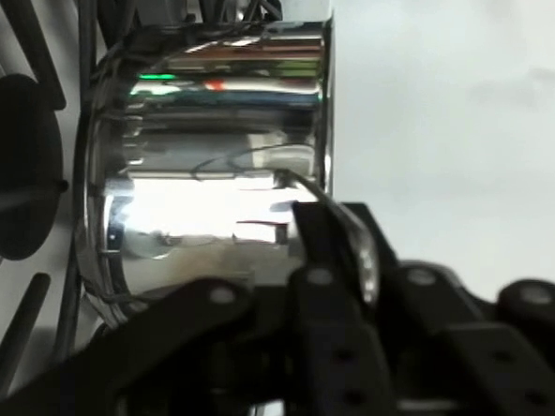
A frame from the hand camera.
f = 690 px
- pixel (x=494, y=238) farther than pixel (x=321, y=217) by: 26.4 inches
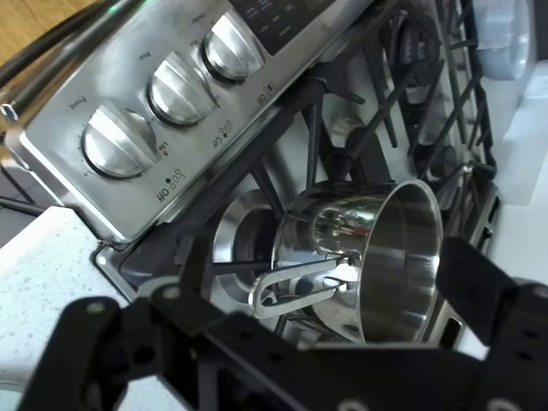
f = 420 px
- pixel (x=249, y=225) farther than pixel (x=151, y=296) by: 13.5 inches
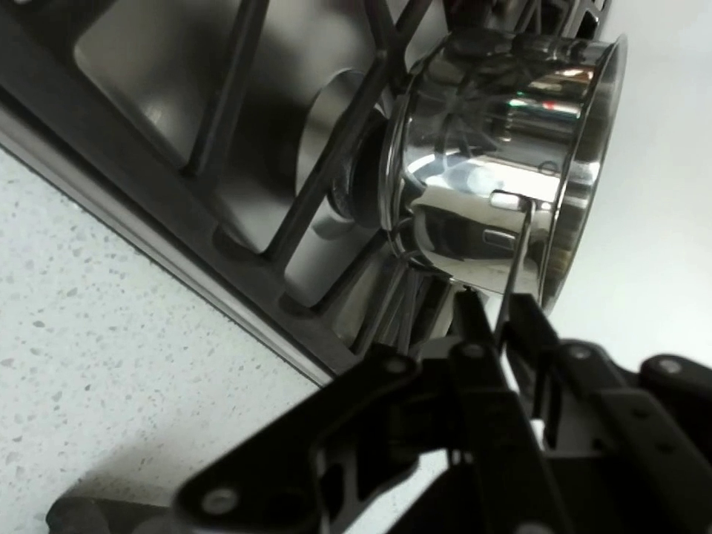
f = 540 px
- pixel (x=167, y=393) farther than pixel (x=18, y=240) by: 3.4 inches
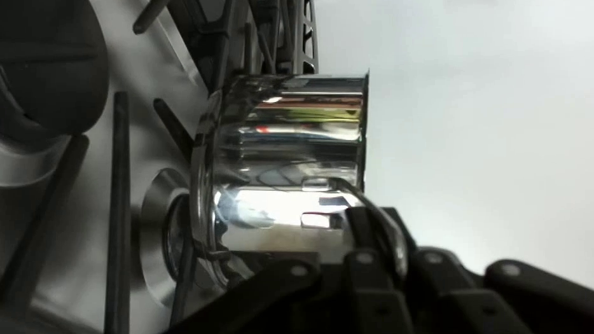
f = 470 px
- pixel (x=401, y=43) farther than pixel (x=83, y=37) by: 22.6 inches
